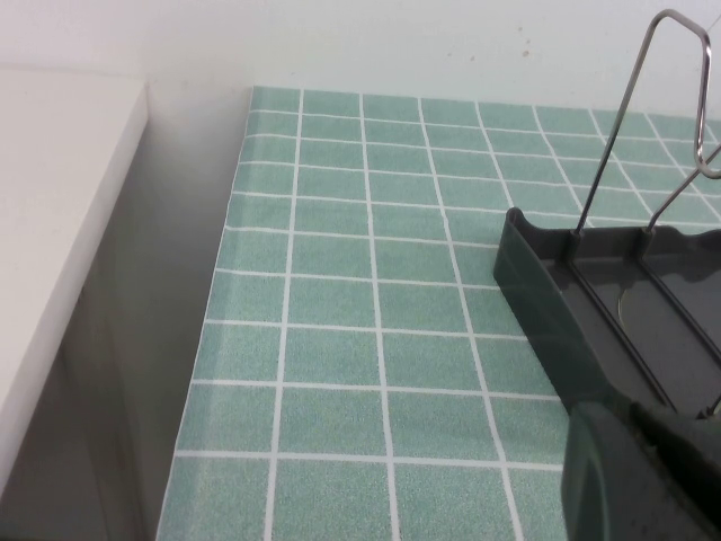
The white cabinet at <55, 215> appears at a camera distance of 447 millimeters.
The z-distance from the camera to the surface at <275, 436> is 315 millimeters.
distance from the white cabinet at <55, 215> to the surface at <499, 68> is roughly 394 millimeters
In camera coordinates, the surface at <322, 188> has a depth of 494 millimeters.
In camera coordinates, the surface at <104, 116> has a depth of 558 millimeters.
